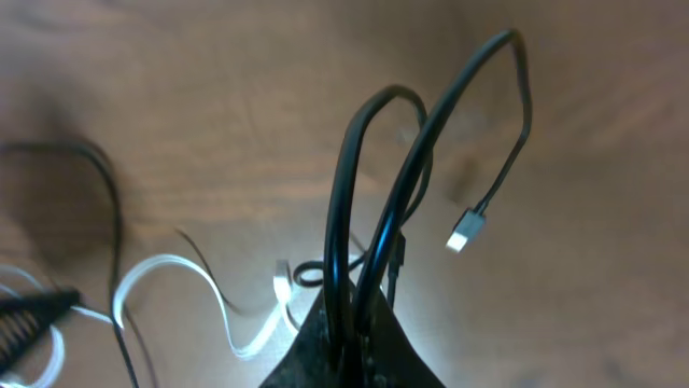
**camera to the point at 103,215 distance pls**
about 348 millimeters

**Estimate the true distance between the point at 516,229 and the point at 633,178.**
about 107 millimeters

**Guess how far the point at 196,167 is from the lens.**
about 338 millimeters

**The point at 378,332 vs the point at 587,67, which is nearer the lens?**
the point at 378,332

**How far is the point at 633,178 from where the picture was taken?**
about 297 millimeters

**distance from the point at 587,67 to the point at 196,167?**
about 366 millimeters

**What depth does the camera see the point at 491,229 at?**
about 310 millimeters

